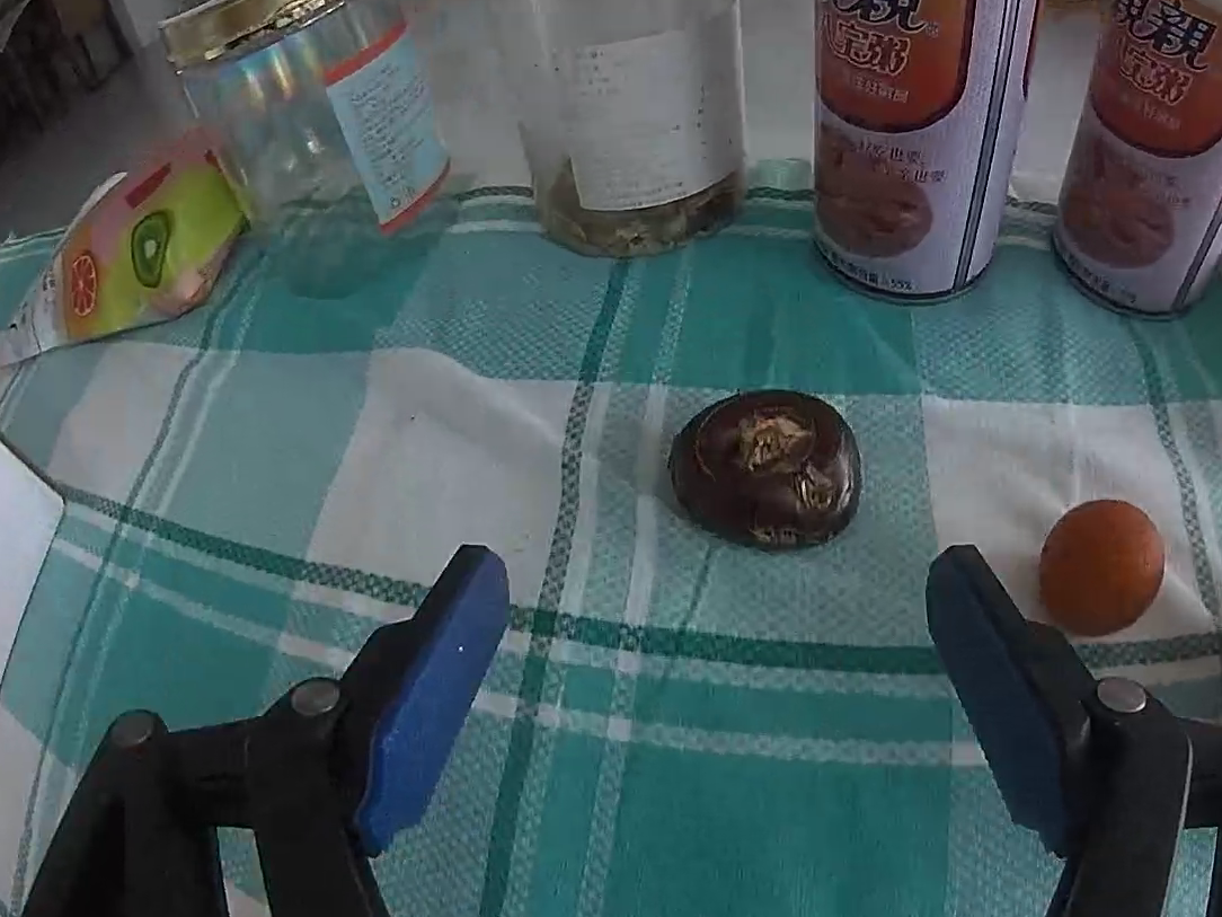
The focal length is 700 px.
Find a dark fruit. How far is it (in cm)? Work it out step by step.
Pixel: (762, 465)
Endpoints: (673, 484), (859, 457)
Span in the image = √((859 − 673)² + (484 − 457)²) = 188 px
Real span ≈ 4.6 cm
Distance from the camera = focal length × real span / span in the image = 700 × 4.6 / 188 = 17.1 cm
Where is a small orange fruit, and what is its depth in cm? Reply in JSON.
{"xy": [1100, 556], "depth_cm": 13.1}
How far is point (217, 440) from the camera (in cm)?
20.1
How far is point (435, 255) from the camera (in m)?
0.248
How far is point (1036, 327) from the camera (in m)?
0.206
